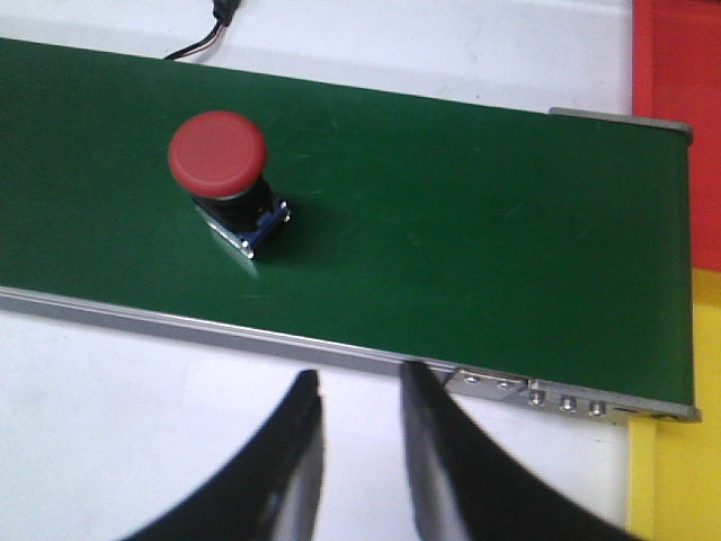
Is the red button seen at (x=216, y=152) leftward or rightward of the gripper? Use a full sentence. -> Relative to the gripper, the red button seen at (x=216, y=152) is on the left.
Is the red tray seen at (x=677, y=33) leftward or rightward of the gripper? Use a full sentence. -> Relative to the gripper, the red tray seen at (x=677, y=33) is on the right.
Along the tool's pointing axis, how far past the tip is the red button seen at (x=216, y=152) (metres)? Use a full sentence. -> Along where the gripper points, the separation between its tips and the red button seen at (x=216, y=152) is 0.108 m.
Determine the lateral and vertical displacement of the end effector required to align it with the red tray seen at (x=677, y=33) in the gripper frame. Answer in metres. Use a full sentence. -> To center the red tray seen at (x=677, y=33) on the tool axis, the gripper moves 0.230 m to the right and 0.081 m up.
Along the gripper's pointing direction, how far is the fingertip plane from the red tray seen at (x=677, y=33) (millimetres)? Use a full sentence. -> In the pointing direction, the distance still to close between the jaws and the red tray seen at (x=677, y=33) is 346 mm.
